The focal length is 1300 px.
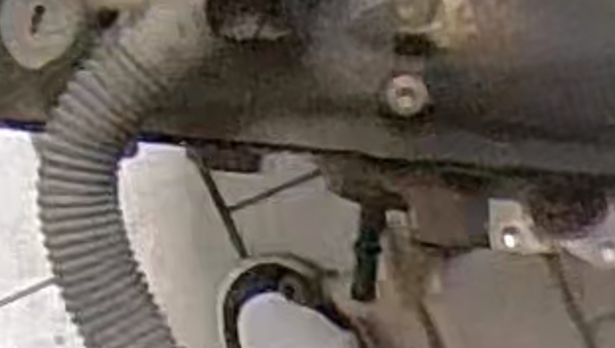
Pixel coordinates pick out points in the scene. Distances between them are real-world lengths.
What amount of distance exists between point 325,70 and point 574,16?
74mm

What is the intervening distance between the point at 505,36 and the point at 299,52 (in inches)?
2.37

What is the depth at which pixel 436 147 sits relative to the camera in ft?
1.33

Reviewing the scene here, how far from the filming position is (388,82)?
387 mm

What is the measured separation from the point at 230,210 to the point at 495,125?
0.59 m

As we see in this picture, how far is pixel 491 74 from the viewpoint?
1.263 feet

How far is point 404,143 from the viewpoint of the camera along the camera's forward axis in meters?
0.41

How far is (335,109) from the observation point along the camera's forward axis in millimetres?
395

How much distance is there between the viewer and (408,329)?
1007 mm

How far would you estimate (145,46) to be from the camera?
339 millimetres

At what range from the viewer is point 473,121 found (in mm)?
398

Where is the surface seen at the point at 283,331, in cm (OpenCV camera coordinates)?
(-1.7, 11.5, 94.8)

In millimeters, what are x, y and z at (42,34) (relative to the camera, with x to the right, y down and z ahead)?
(-76, -40, 368)

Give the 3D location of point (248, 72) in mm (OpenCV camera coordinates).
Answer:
(-18, -30, 384)

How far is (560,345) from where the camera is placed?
963 millimetres
